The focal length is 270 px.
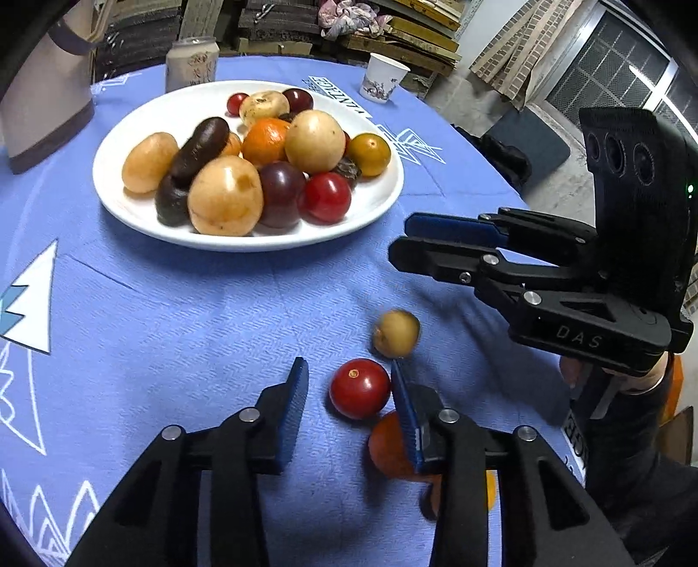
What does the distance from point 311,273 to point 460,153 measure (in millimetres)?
362

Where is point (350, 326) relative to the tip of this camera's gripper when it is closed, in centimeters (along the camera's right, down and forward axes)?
(0.1, -1.8, 2.7)

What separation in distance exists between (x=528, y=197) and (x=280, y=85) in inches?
55.60

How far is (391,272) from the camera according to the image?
0.189 meters

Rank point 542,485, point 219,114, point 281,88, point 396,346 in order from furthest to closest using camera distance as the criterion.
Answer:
point 281,88 → point 219,114 → point 396,346 → point 542,485

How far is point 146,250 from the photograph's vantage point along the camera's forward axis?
0.131m

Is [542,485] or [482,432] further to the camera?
[482,432]

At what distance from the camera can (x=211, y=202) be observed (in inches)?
4.12

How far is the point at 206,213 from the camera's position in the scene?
106 millimetres

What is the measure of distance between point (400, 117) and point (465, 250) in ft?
1.234

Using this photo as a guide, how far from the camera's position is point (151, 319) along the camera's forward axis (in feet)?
0.382

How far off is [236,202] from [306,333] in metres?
0.078

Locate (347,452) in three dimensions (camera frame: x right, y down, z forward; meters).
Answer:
(-0.002, 0.080, 0.121)

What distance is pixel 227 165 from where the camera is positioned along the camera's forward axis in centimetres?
10.6

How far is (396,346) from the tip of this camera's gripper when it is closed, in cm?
2.9

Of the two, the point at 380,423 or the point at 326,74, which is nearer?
the point at 380,423

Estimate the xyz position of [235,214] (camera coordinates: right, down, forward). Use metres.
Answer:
(-0.053, -0.038, 0.111)

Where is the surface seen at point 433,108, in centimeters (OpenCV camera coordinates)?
(54.6, -123.4, 137.8)

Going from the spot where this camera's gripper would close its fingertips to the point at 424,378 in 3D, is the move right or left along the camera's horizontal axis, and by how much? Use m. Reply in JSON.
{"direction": "right", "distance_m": 0.047}

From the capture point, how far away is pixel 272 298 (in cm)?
14.8

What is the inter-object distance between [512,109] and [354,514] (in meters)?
1.608

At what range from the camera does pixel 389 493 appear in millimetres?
115

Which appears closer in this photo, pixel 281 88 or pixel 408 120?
pixel 281 88

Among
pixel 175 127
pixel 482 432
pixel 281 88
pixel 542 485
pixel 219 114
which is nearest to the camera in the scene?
pixel 542 485

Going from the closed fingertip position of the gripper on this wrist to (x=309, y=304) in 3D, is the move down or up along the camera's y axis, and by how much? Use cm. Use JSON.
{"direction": "up", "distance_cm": 3.0}

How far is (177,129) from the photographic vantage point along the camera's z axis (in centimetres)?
17.8

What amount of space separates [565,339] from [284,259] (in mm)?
153
